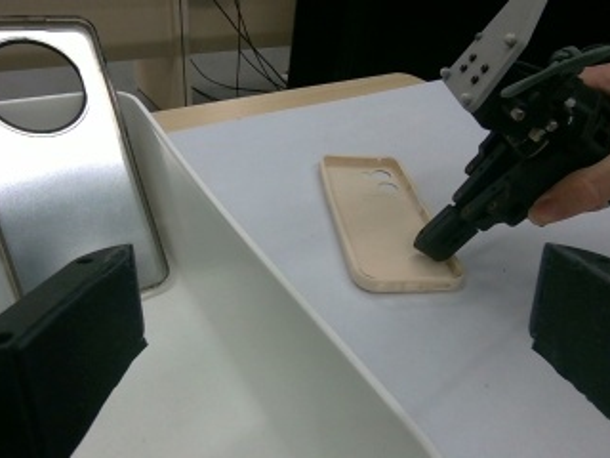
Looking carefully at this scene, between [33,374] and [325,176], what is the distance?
0.34 metres

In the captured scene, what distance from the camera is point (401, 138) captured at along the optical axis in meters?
0.47

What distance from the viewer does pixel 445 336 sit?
10.21 inches

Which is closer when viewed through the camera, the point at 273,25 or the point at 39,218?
the point at 39,218

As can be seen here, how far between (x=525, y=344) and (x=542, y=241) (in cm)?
12.8

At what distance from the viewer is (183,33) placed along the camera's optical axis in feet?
5.20

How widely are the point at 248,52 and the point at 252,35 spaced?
4.29 inches

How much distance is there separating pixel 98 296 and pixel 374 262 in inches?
9.71

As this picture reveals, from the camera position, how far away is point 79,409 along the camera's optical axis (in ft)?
0.23

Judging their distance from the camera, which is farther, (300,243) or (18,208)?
(300,243)

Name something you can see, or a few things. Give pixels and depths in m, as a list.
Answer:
- silver phone cover (50, 151): 0.232 m
- phone case (387, 224): 0.345 m

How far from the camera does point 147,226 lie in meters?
0.26

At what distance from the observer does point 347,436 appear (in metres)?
0.14

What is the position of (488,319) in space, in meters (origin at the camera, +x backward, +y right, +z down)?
(-0.276, 0.123, 0.060)

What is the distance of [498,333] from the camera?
10.54 inches

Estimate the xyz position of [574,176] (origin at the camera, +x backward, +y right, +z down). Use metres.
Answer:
(-0.223, 0.146, -0.028)

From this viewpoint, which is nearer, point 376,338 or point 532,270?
point 376,338

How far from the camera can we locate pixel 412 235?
0.34m
